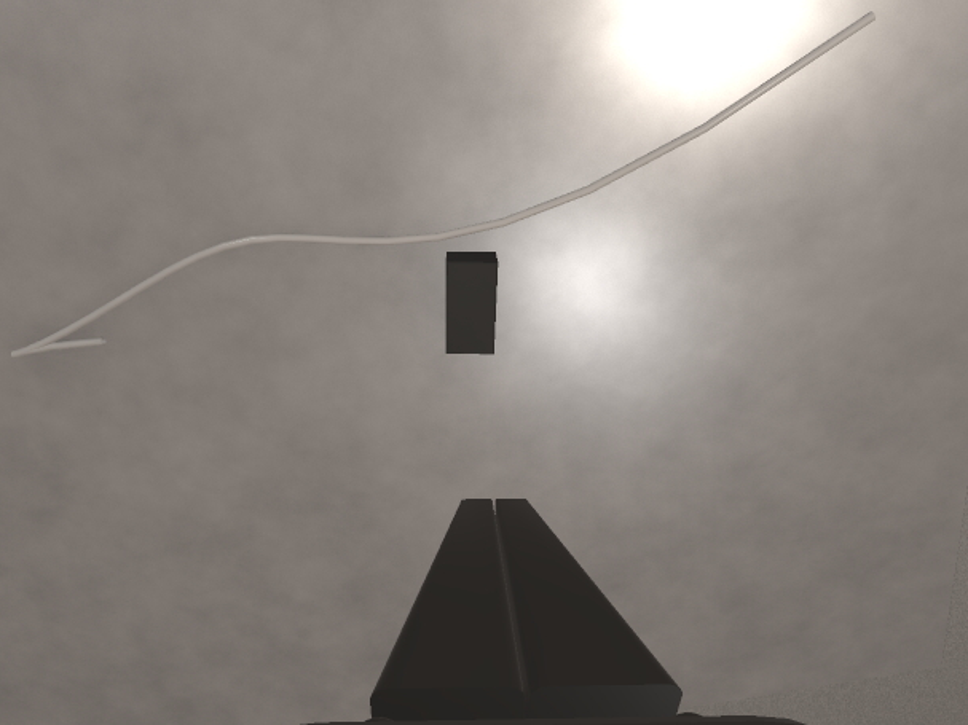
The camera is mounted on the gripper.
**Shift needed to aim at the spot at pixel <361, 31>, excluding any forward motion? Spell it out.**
Left by five centimetres, then up by seven centimetres

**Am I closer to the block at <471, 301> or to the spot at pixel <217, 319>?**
The block at <471, 301>

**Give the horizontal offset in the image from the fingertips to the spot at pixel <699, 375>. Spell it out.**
Right by seventeen centimetres

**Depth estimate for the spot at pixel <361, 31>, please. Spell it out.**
Thirty-four centimetres

